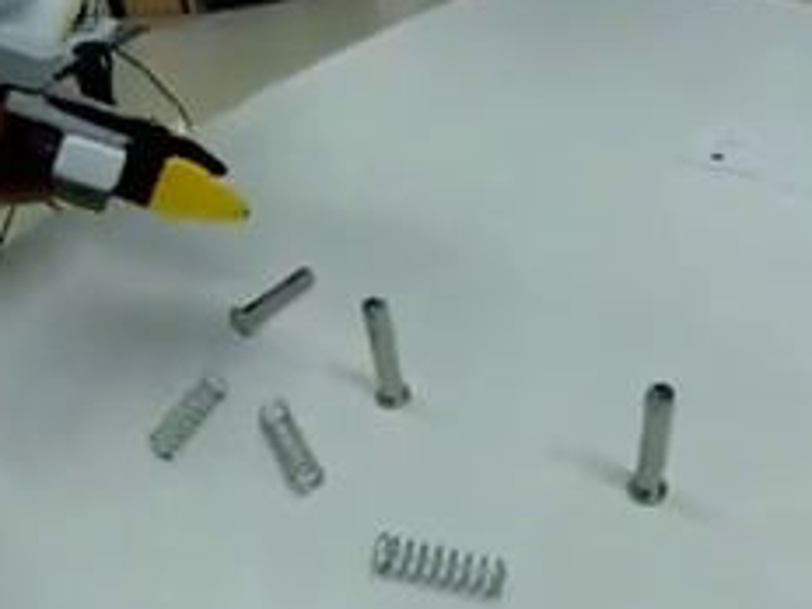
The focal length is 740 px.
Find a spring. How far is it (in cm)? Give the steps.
Pixel: (400, 558)
Edge pixels: (372, 552), (506, 579)
Span in the image = √((506 − 372)² + (579 − 552)²) = 137 px
Real span ≈ 5.5 cm
Depth = focal length × real span / span in the image = 740 × 5.5 / 137 = 29.7 cm
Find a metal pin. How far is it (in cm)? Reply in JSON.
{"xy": [292, 288], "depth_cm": 44.6}
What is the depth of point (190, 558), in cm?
31.0
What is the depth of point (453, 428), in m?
0.35
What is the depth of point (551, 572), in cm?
28.0
